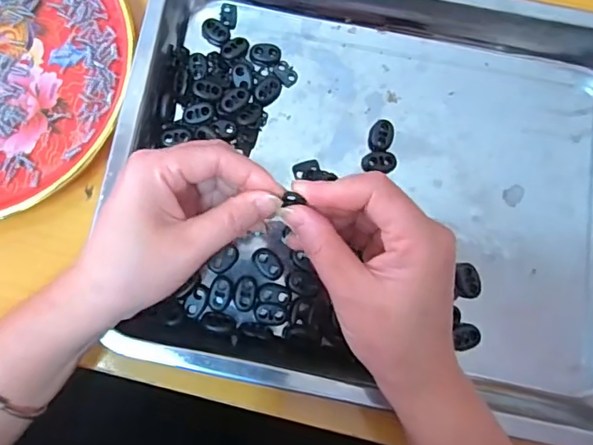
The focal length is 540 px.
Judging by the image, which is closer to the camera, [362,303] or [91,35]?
[362,303]

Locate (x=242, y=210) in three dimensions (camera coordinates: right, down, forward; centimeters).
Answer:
(-2.8, -0.8, 27.5)

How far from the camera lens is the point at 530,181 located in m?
0.393

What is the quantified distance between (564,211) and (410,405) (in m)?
0.190

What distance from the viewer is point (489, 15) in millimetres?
374

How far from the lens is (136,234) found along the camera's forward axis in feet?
0.834

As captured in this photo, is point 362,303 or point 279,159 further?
point 279,159

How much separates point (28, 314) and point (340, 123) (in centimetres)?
22.9

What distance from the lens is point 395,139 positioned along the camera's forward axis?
38.3 cm

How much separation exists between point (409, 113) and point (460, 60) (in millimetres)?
58

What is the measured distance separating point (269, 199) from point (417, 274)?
7.9cm

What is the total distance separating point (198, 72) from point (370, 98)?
0.124m

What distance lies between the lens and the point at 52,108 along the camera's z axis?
0.348 meters

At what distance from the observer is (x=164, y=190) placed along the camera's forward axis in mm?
260

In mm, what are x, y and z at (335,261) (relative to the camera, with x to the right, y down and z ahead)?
(18, 17, 277)

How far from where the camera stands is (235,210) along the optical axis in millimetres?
273

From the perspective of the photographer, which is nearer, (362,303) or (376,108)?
(362,303)

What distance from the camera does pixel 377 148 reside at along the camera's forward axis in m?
0.377

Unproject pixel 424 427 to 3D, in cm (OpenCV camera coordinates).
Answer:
(6.0, 9.6, 29.1)

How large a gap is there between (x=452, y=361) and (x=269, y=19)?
0.252 m

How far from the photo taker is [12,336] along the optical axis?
26.2 centimetres
